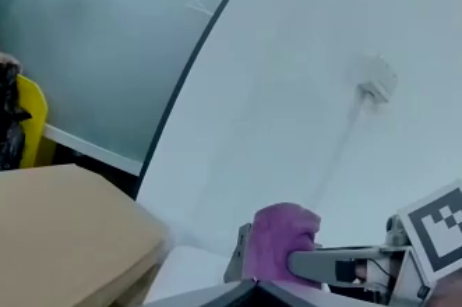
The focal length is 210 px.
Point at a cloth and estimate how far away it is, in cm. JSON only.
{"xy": [281, 237], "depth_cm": 23.8}
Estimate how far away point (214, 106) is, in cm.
32.7
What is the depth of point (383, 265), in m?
0.163
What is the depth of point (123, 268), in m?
0.189
